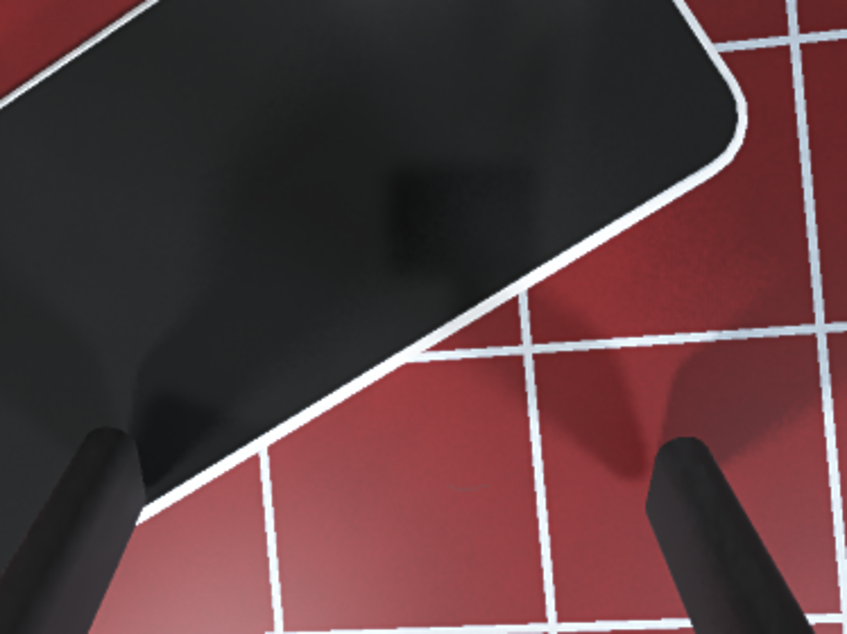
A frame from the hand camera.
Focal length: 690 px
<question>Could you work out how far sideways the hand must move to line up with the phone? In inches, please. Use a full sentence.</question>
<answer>The horizontal offset in the image from the tool tip to the phone is 0.8 in left.</answer>
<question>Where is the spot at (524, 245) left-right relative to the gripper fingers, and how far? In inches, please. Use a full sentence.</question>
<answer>The arm's lateral step to align the jaws with the spot at (524, 245) is 0.8 in right.</answer>
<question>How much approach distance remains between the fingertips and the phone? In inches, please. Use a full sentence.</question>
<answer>The fingertips would draw level with the phone after a forward move of 0.9 in.</answer>
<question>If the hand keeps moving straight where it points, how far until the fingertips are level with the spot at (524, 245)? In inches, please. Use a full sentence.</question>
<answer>Along the tool axis, the spot at (524, 245) sits beyond the tool tip by 0.6 in.</answer>
